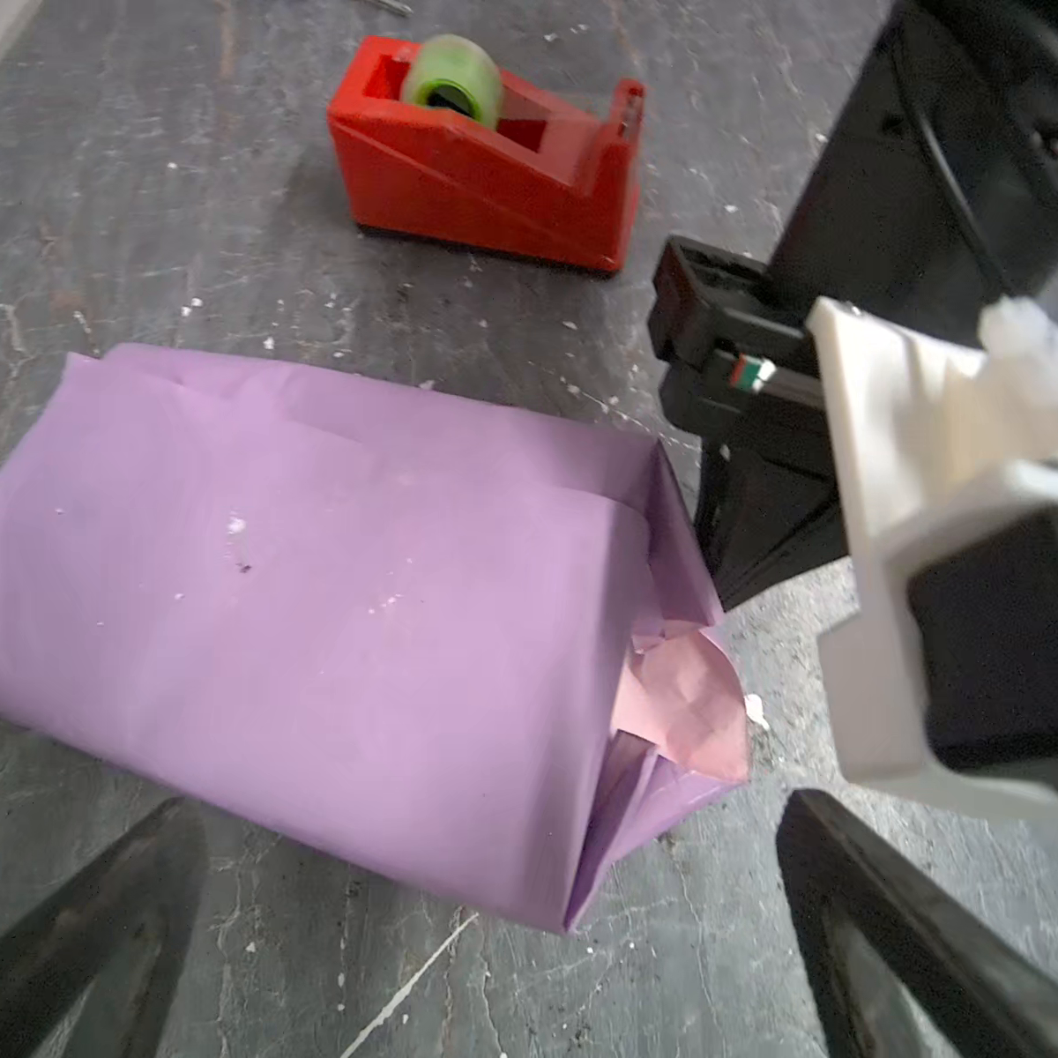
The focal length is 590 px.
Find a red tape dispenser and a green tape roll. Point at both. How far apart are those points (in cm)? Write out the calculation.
Red tape dispenser: at (474, 160), depth ≈ 28.1 cm
Green tape roll: at (457, 75), depth ≈ 27.2 cm
Gap in the image plane ≈ 3.2 cm
Depth gap = 28.1 - 27.2 = 0.9 cm
Distance = √(gap in the image plane² + depth gap²) = √(3.2² + 0.9²) = 3.3 cm
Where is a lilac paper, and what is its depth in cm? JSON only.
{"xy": [316, 589], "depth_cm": 17.7}
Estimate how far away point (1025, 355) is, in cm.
9.7
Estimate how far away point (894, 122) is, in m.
0.124
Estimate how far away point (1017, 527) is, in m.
0.083
